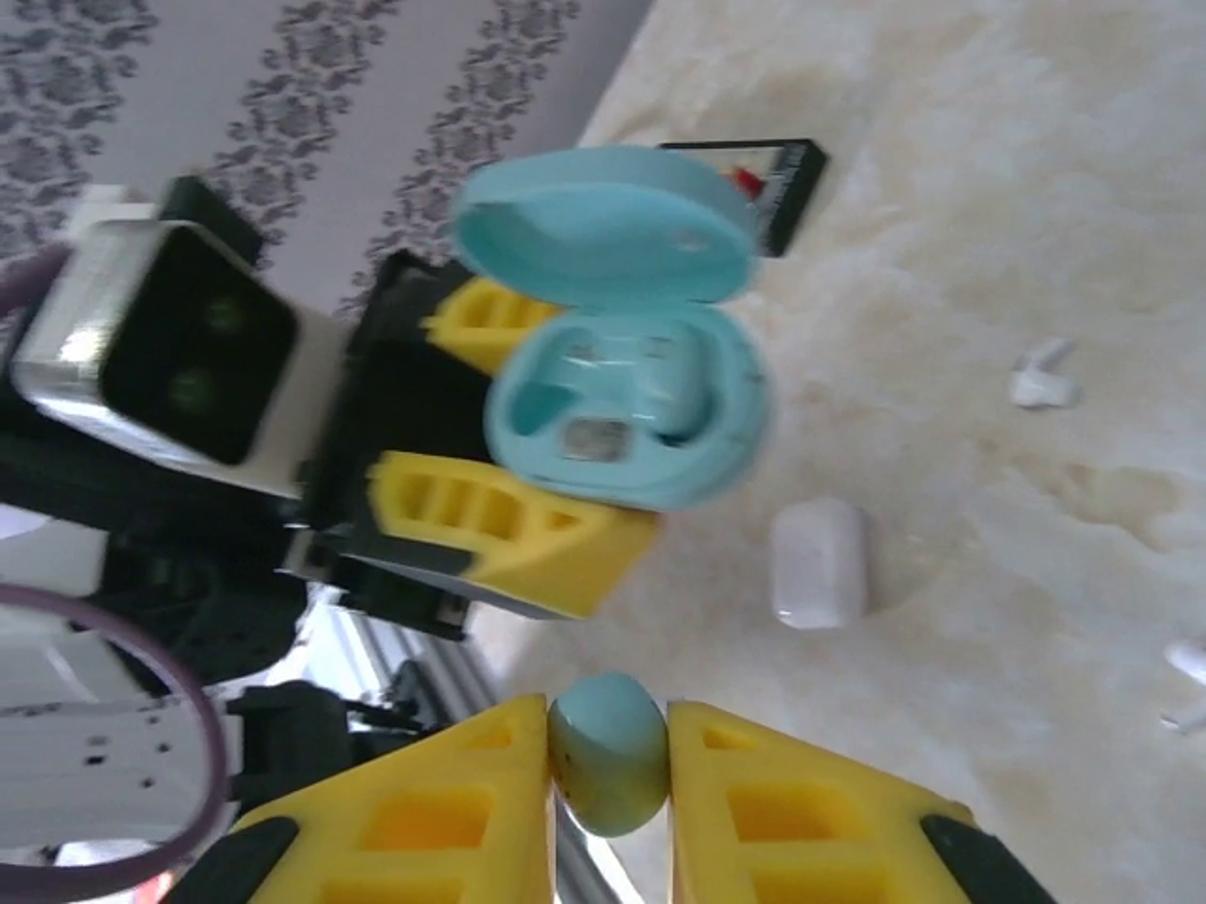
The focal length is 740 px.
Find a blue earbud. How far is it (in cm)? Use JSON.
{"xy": [607, 742], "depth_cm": 8.2}
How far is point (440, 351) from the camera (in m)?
0.19
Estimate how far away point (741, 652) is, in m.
0.37
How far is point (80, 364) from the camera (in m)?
0.13
